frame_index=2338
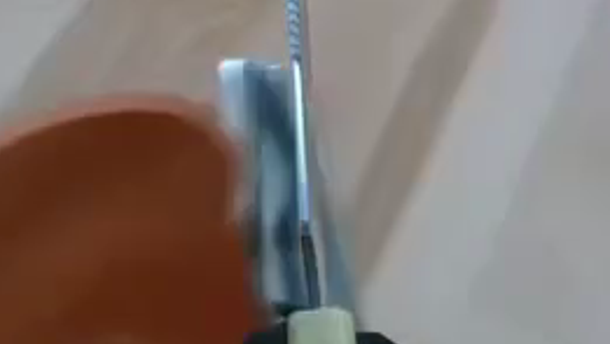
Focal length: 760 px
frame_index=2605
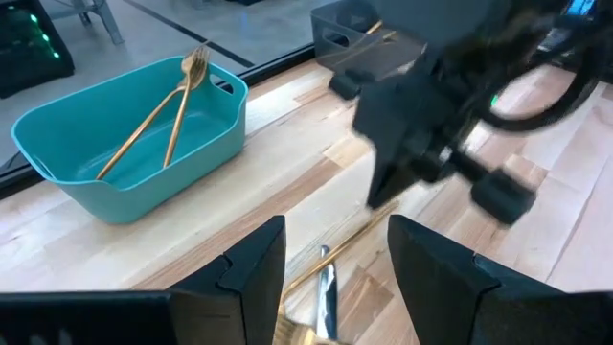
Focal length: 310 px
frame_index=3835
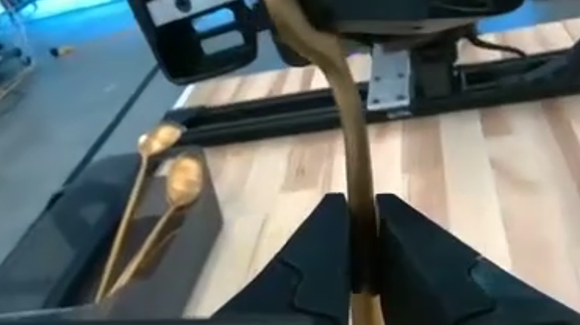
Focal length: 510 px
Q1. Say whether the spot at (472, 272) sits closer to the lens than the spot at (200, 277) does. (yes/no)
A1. yes

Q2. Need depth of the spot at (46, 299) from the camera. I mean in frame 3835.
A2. 47.5 centimetres

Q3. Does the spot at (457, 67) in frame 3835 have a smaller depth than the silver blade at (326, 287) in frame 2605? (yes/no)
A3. no

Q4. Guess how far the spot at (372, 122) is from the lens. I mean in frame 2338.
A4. 22.5 centimetres

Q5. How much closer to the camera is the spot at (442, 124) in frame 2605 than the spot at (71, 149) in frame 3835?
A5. 255.0 centimetres

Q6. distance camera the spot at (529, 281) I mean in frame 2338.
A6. 21.8 centimetres

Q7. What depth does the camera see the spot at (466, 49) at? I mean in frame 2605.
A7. 14.3 centimetres

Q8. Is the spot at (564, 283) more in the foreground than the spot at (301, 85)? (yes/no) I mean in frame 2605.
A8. yes

